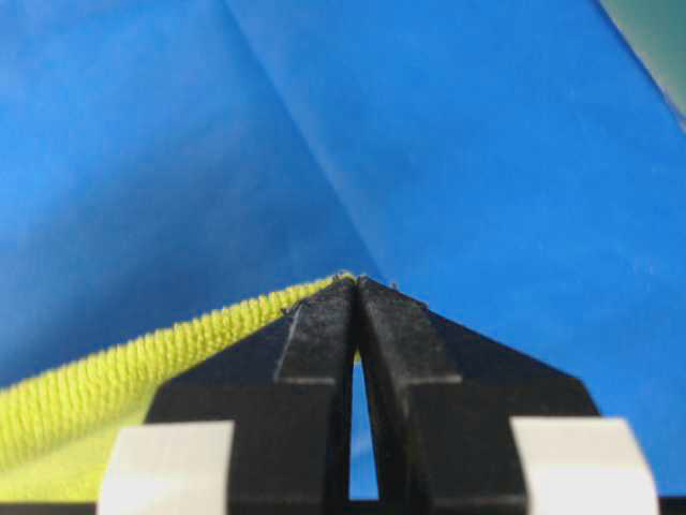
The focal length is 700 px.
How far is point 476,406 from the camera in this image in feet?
0.265

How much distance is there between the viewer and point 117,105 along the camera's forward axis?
35.2 cm

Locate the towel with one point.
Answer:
(98, 402)

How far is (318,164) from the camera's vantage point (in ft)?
1.116

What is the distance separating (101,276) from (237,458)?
0.888 ft

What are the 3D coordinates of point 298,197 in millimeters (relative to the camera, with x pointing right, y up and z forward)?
(-19, 33, 336)

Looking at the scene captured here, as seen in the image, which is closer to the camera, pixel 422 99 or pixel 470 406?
pixel 470 406

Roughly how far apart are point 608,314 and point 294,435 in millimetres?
273

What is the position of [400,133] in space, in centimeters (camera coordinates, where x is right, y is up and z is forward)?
(3.0, 6.6, 34.4)

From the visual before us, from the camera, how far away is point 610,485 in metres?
0.075

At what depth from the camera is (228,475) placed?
2.99 inches

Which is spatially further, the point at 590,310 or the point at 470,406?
the point at 590,310

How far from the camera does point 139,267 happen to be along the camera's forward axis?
328 mm

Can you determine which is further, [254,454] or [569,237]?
[569,237]

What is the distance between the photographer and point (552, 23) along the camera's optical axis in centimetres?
36.0

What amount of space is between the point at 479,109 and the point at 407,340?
263 millimetres

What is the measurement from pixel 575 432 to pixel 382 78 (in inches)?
11.74

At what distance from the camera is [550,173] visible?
1.106ft
